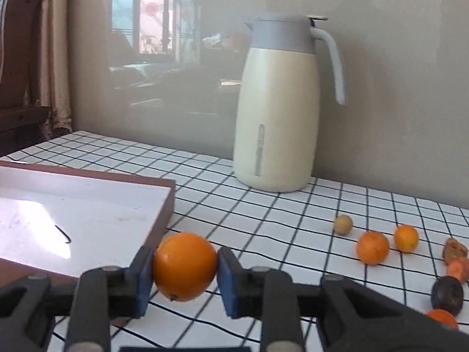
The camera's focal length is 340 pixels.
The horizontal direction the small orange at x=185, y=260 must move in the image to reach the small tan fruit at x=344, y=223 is right.
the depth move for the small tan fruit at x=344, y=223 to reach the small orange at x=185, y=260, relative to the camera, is closer
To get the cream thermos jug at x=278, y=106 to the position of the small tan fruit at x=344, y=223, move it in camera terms 6 cm to the right, 16 cm down and 8 cm back.
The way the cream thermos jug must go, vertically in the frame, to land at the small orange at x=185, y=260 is down.
